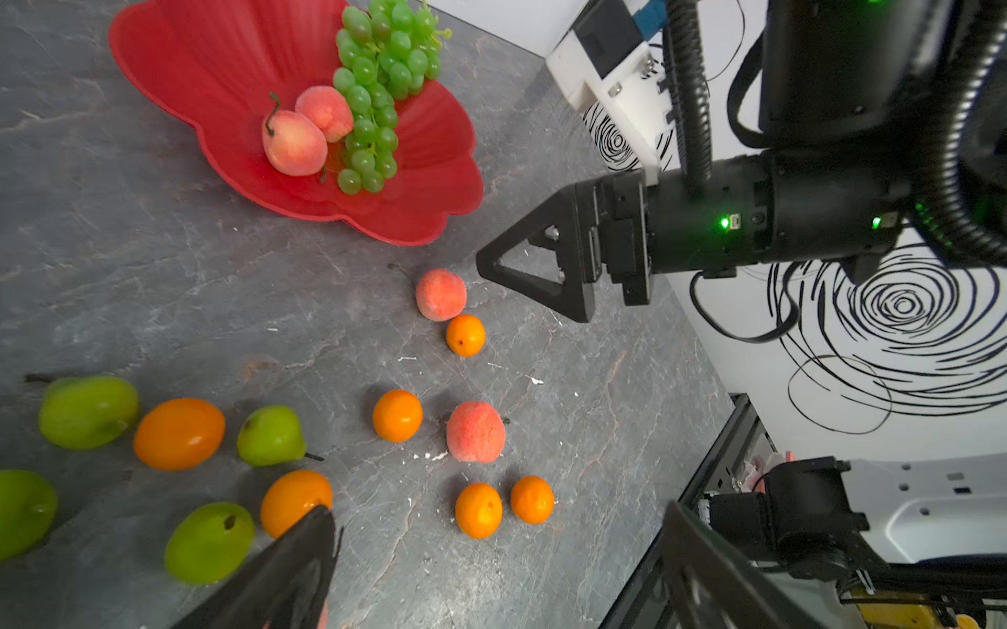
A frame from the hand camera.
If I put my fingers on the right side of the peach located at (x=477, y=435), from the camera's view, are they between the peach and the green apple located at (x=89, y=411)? no
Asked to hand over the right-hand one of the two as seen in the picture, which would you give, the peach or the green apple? the peach
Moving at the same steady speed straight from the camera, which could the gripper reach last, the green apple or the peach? the peach
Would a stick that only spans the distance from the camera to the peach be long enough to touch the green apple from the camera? yes
